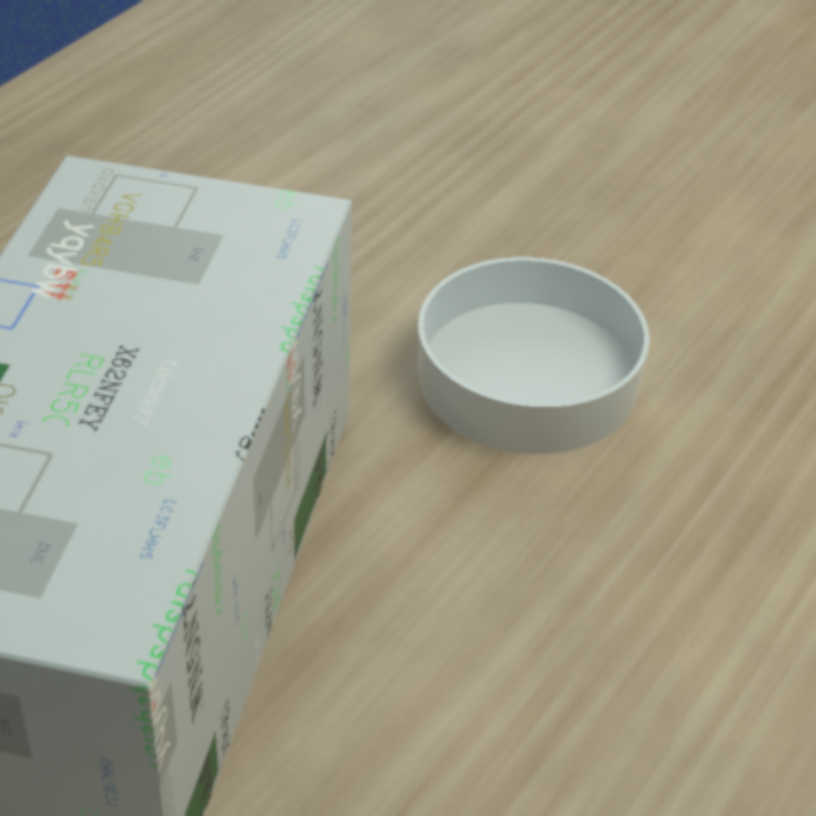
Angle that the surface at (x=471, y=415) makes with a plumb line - 3 degrees
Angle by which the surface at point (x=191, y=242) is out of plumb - 90 degrees
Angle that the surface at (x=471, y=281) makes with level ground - 88 degrees
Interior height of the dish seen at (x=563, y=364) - 0.019 m
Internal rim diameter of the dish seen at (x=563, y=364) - 0.077 m
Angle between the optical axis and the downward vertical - 47 degrees
